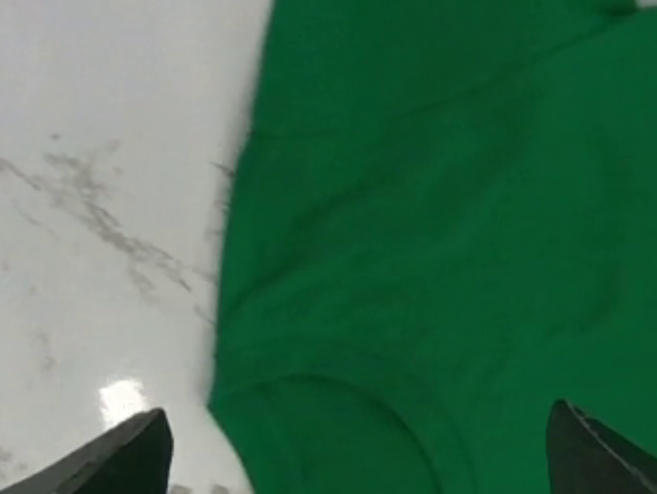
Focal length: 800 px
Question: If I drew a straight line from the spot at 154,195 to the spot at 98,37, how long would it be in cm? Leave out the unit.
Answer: 7.4

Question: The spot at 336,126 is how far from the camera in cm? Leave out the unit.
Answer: 37.4

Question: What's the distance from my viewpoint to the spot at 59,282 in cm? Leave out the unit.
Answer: 36.0

